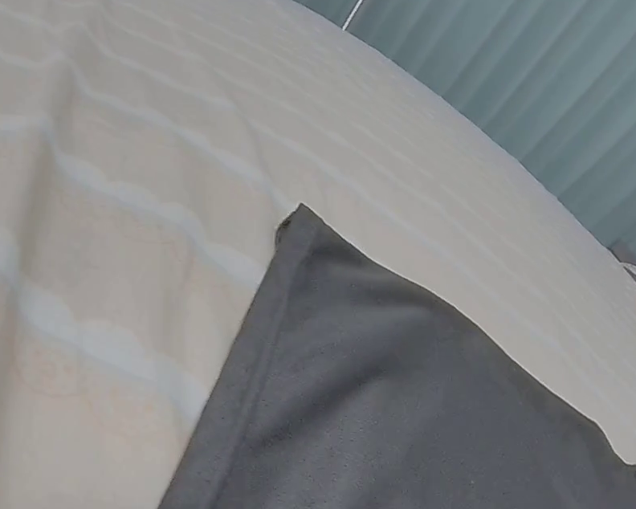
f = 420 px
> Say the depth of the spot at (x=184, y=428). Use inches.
Roughly 4.8 in from the viewpoint.
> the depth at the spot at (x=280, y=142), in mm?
About 319 mm from the camera.
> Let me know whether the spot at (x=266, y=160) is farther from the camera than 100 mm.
Yes
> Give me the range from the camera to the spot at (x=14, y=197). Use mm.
Around 145 mm.
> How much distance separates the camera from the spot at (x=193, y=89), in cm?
Close to 31.2 cm.
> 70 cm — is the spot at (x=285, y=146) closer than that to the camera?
Yes
